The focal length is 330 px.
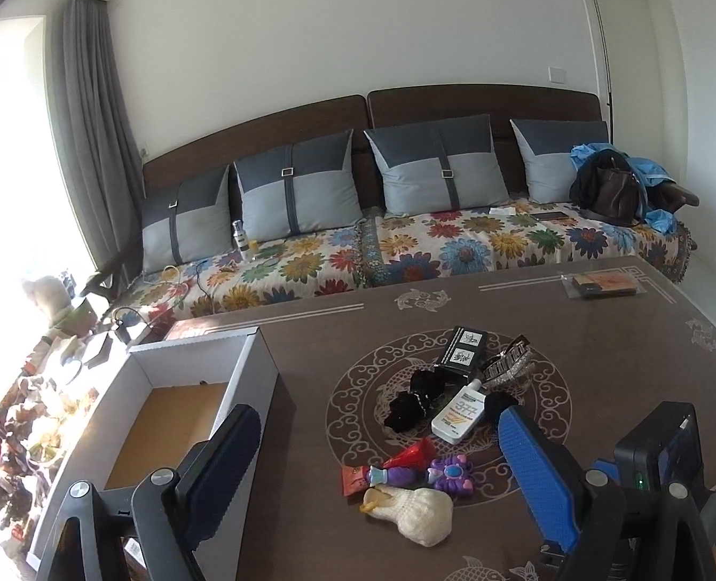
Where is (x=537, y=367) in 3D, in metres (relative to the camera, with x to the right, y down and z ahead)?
(0.285, 0.118, 0.458)

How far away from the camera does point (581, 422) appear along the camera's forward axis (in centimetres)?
35.0

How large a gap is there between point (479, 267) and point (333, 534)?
0.90m

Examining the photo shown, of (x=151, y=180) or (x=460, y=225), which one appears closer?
(x=460, y=225)

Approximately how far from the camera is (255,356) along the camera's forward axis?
0.49 meters

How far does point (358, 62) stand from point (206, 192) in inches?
38.27

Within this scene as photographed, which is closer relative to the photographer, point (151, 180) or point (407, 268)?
point (407, 268)

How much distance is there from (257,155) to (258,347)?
122.4cm

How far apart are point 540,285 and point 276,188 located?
1.13 m

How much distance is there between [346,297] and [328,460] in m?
0.42

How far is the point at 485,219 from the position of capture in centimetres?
123.4

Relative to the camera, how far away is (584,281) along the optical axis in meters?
0.61

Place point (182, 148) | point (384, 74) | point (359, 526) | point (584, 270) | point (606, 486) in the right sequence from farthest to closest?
point (182, 148) > point (384, 74) > point (584, 270) > point (359, 526) > point (606, 486)

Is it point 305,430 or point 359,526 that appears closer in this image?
point 359,526

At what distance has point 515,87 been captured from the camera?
128.2 centimetres

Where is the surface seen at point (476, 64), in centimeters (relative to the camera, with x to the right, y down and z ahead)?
(56.8, -115.8, 129.1)

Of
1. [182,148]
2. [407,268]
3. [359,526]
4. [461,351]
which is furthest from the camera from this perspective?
[182,148]

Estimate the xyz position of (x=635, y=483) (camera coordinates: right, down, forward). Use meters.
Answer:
(0.164, 0.110, 0.116)

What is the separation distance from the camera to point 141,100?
136.8 centimetres

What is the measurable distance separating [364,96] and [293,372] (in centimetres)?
137.7

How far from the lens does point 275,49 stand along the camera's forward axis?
1293 millimetres

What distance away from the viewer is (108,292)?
4.264 ft

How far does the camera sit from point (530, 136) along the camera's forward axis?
1.29 m
